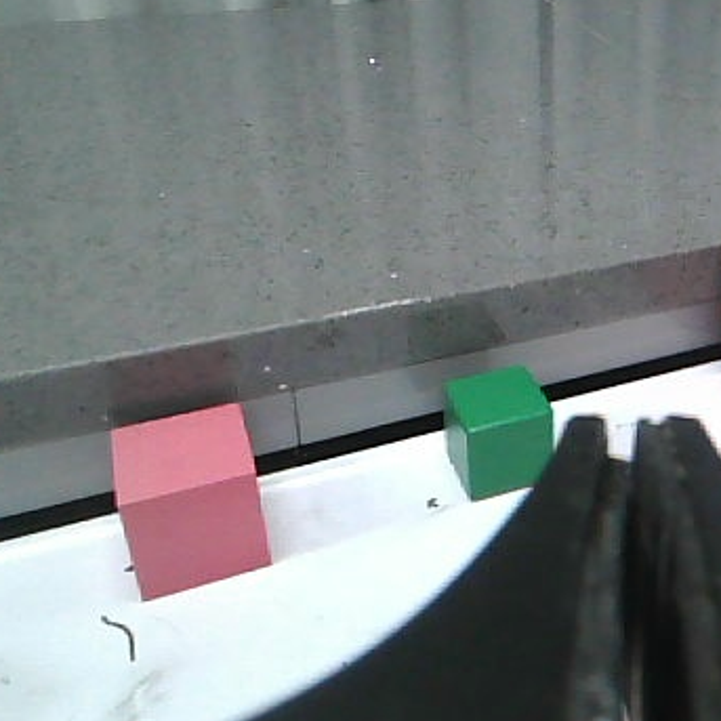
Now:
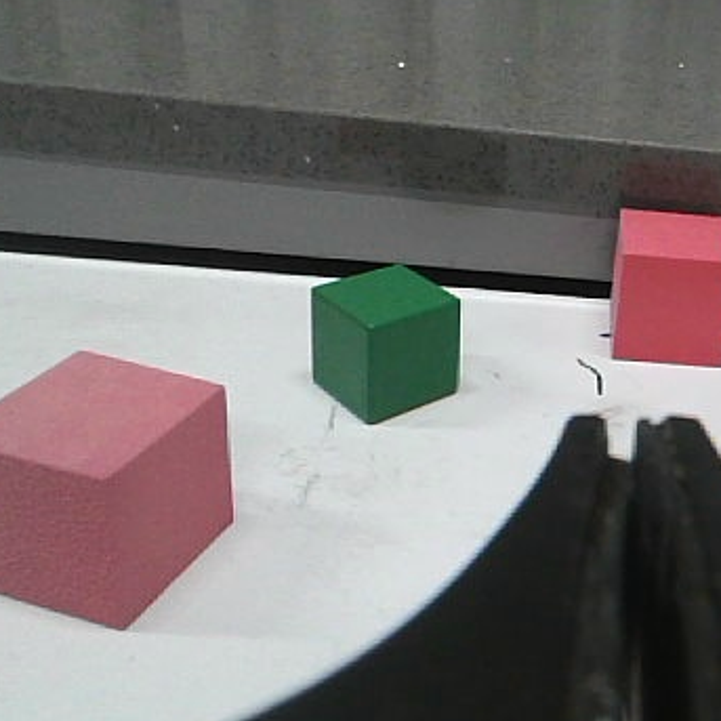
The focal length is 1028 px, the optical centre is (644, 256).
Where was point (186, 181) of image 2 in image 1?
out of view
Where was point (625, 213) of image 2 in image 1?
[118, 435]
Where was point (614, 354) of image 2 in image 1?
[143, 595]
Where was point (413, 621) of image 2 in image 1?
on the gripper
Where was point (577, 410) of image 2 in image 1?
[107, 696]
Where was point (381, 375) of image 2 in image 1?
out of view
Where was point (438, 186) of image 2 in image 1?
out of view
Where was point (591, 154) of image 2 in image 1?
[57, 383]
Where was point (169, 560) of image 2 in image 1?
out of view
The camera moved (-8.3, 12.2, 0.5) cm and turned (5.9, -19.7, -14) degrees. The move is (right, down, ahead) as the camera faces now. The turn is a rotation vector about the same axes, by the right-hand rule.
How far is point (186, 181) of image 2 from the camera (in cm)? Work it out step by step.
In image 1: out of view, so can't triangulate
Estimated depth ≈ 56.1 cm
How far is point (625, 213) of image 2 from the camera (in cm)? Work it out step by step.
In image 1: (118, 435)
Lens distortion: small
With the camera's turn undone = (118, 435) rotated by (-5.9, 19.7, 14) degrees = (467, 440)
Parallax in y = 440 - 213 = 227 px
Pixels from centre = 440 - 256 = 184 px
Depth = (focal length × move down - pixels from centre × move ahead) / parallax = (1028 × 12.2 - 184 × 0.5) / 227 = (12541.6 - 92) / 227 = 12449.6 / 227 = 54.8 cm
